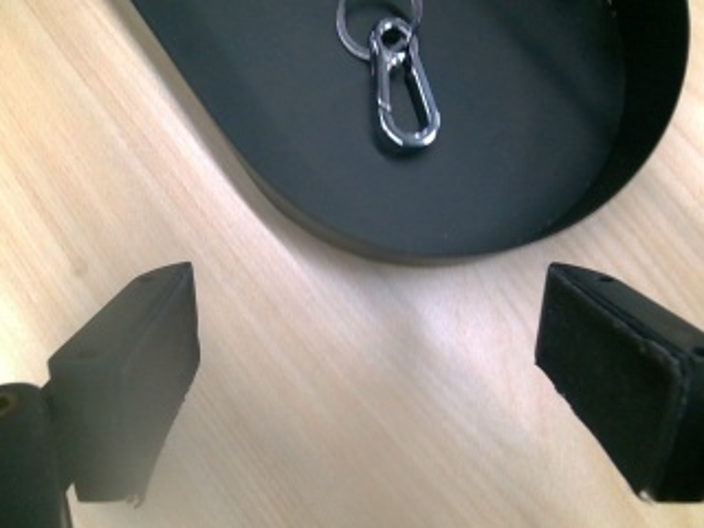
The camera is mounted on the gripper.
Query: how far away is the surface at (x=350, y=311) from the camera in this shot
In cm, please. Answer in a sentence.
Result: Seen from the camera, the surface at (x=350, y=311) lies at a depth of 16.6 centimeters.
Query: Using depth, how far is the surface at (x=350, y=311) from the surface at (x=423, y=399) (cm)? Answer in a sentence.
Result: In the real scene, the surface at (x=350, y=311) and the surface at (x=423, y=399) are separated by 3.9 centimeters, point to point.
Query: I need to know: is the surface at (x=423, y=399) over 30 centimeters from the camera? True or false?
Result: false
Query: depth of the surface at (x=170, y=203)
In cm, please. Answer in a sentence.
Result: From the viewpoint of this photo, the surface at (x=170, y=203) is 16.5 centimeters away.
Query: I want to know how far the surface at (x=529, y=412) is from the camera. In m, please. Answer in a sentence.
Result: The surface at (x=529, y=412) has a depth from the camera of 0.166 meters.
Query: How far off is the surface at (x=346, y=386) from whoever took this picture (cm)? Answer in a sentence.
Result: The z-distance from the camera to the surface at (x=346, y=386) is 16.2 centimeters.
